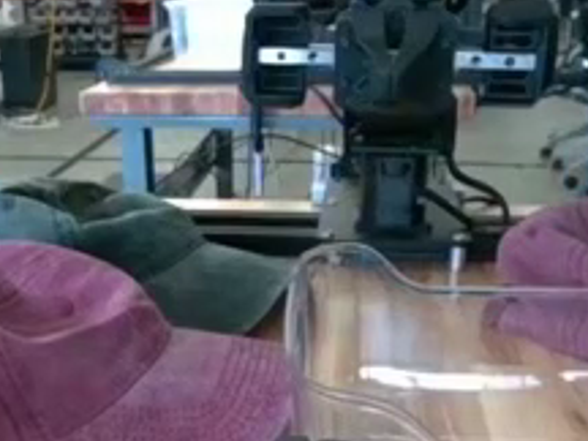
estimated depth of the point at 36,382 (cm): 43.4
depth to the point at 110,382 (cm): 45.9
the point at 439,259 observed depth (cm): 74.9
